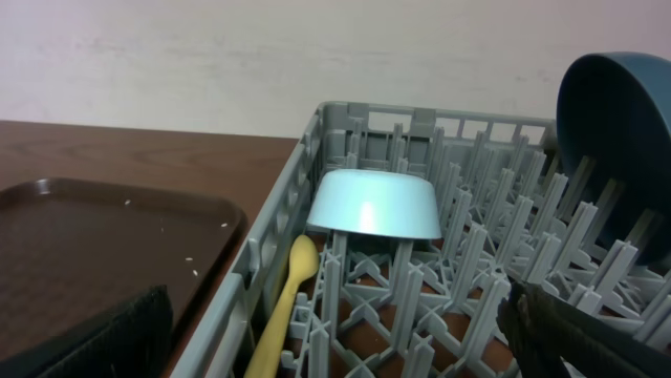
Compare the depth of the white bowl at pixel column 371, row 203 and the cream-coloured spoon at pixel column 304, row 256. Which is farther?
cream-coloured spoon
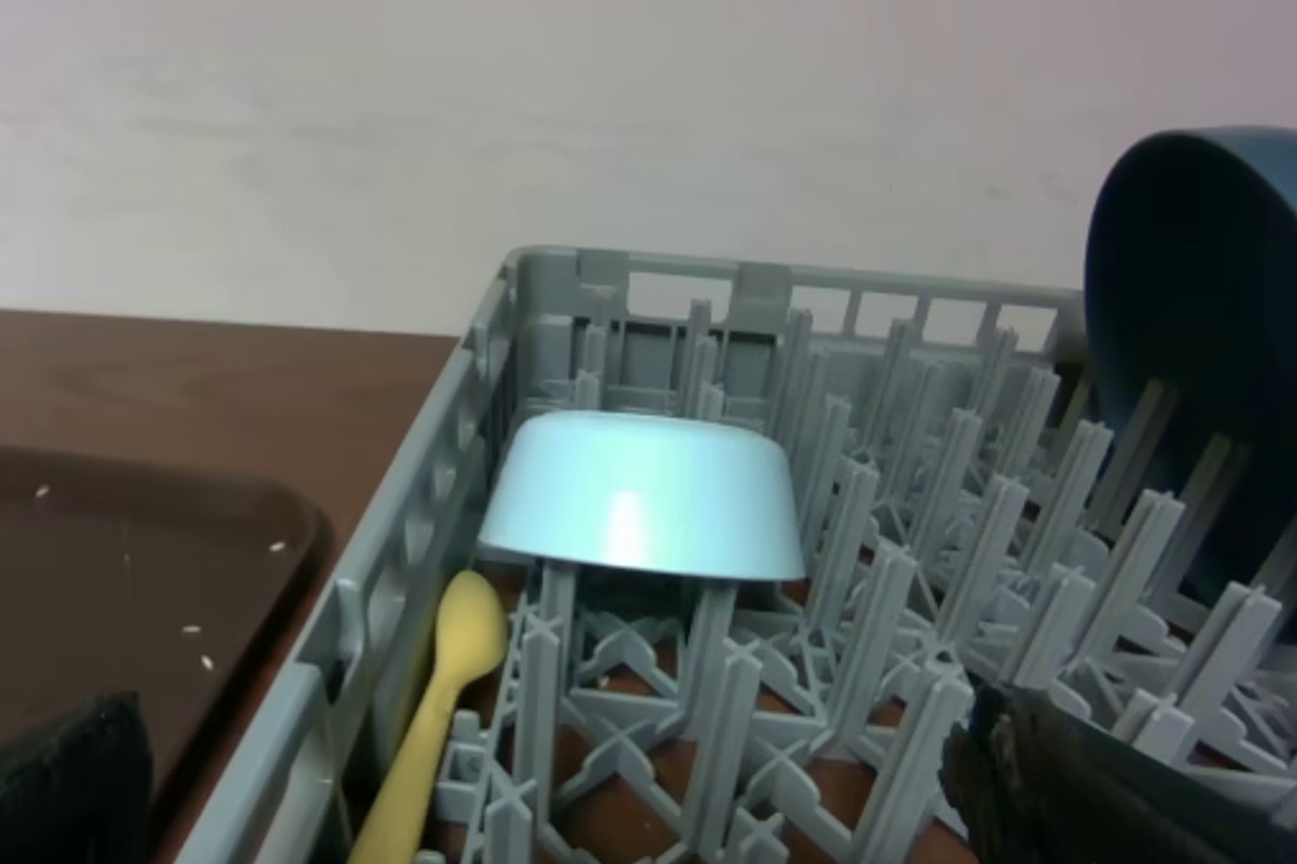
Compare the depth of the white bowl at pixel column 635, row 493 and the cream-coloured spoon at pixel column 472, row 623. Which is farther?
cream-coloured spoon
